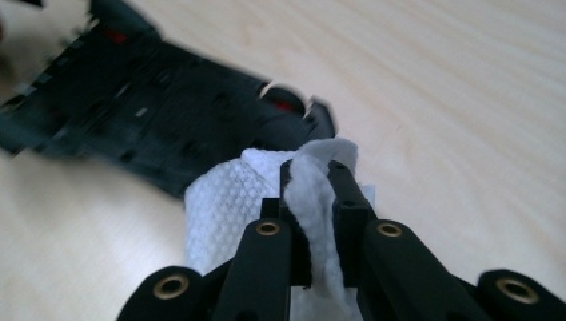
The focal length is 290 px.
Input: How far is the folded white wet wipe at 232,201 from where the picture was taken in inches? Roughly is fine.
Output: 4
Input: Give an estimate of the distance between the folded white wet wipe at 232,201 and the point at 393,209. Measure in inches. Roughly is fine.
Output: 3
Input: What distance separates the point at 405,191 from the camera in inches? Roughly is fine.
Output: 5
